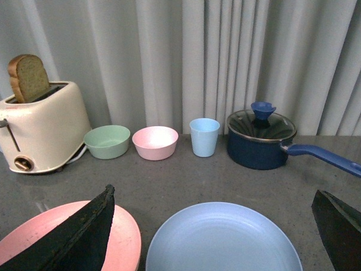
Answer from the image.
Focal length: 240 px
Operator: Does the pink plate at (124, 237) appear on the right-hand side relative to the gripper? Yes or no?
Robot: no
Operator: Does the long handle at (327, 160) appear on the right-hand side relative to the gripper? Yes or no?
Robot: yes
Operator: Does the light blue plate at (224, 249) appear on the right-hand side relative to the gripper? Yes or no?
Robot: yes
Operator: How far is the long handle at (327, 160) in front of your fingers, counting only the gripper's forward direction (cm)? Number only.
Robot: 30.2
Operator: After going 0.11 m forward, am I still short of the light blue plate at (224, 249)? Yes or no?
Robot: yes
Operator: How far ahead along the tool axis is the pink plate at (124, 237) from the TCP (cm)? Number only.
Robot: 17.9
